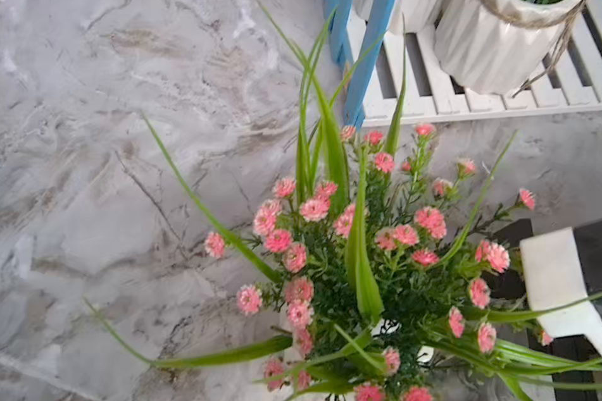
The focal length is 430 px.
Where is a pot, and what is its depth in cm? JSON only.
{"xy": [494, 48], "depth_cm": 31.9}
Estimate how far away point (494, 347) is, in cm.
20.1
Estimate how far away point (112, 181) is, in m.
0.319
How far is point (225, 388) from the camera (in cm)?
28.0
